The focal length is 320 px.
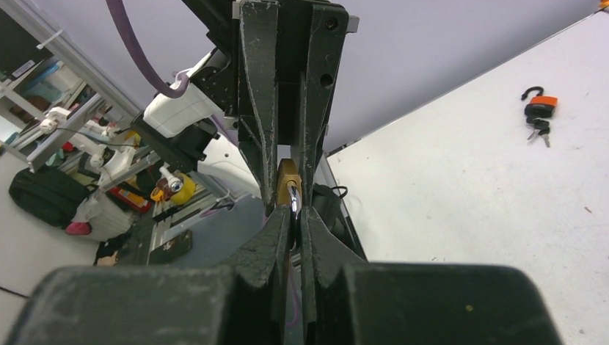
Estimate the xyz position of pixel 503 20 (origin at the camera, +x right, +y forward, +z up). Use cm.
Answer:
(45.5, 72.4, 34.8)

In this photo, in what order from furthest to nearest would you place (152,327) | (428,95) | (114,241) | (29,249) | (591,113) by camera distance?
1. (114,241)
2. (29,249)
3. (428,95)
4. (591,113)
5. (152,327)

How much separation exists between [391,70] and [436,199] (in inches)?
12.89

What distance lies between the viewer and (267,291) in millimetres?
67

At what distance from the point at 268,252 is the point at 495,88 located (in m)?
0.789

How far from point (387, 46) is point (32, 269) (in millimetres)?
2425

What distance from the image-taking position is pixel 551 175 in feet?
1.773

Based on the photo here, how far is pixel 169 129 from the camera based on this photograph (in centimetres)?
47.3

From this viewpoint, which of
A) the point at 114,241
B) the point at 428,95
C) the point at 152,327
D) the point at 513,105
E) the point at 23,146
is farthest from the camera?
the point at 114,241

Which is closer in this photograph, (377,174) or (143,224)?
(377,174)

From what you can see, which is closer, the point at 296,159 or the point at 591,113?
the point at 296,159

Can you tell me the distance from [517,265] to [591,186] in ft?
0.583

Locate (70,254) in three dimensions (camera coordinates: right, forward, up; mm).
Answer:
(-1661, 2224, -581)

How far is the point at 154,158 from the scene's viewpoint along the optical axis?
1205mm

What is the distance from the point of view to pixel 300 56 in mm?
196

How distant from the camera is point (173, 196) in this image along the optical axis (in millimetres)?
972

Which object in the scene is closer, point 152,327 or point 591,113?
point 152,327

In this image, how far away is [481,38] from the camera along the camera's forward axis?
0.743 meters

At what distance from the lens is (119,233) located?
2.405 m

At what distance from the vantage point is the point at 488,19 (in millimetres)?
715

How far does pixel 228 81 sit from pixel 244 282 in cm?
29.3

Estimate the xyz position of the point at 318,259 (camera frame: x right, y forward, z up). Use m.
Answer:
(0.004, 0.084, -0.023)

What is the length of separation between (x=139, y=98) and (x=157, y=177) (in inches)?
28.40
